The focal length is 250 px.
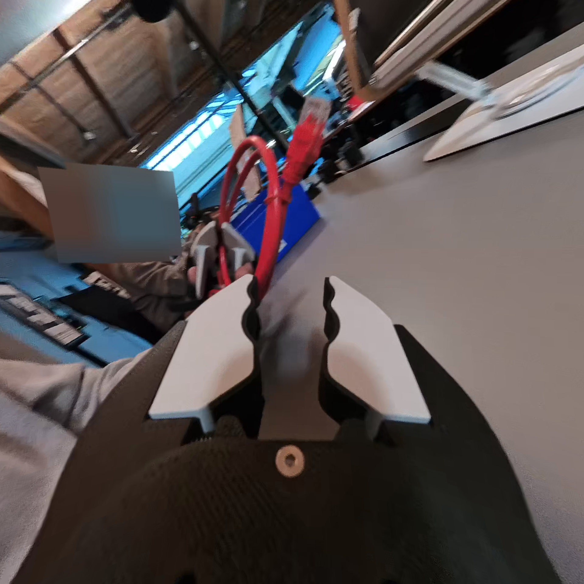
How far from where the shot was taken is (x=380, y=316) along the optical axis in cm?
9.9

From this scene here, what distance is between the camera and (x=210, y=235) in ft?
0.727

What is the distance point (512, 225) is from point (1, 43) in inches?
110.87

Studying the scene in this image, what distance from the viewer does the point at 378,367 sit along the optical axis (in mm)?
77

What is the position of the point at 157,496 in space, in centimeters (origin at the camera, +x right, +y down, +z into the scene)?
(-2.5, 3.8, 4.5)

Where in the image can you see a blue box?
(288, 228)

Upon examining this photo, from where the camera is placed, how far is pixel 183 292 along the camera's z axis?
3.450 ft

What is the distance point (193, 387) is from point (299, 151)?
4.71 inches

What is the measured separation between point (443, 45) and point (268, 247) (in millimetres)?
322

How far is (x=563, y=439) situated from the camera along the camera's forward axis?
0.101 meters

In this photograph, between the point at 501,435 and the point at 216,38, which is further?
the point at 216,38

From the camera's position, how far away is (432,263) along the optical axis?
0.737 ft

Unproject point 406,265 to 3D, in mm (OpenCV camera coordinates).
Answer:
(115, -26, 247)

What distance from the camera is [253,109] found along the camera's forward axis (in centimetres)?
156.7

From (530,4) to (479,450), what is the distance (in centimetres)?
219.3

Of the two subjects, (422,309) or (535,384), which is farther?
(422,309)

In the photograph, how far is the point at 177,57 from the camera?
449.8 centimetres

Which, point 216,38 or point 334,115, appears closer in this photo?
point 334,115
